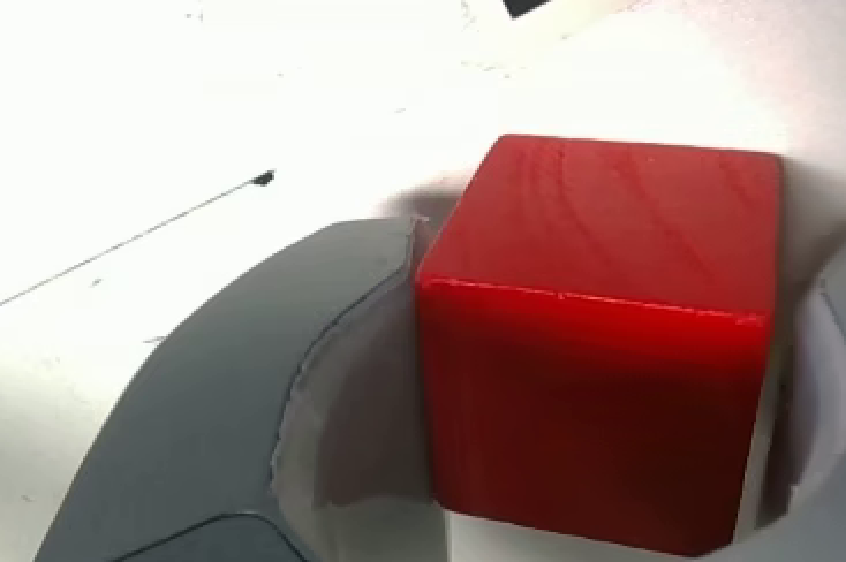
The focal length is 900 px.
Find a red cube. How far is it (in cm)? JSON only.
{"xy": [595, 286], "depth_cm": 10.2}
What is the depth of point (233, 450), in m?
0.08
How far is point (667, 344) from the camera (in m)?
0.10
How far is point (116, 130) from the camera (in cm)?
15.9
